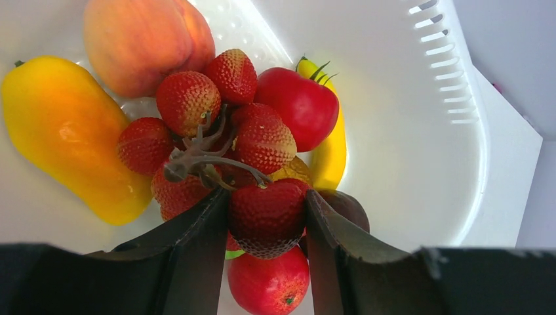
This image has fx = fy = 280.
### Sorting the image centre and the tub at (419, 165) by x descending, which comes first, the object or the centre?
The object.

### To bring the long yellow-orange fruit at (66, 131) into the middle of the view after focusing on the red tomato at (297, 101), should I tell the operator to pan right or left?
Left.

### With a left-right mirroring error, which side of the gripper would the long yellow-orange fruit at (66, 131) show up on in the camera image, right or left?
Right.

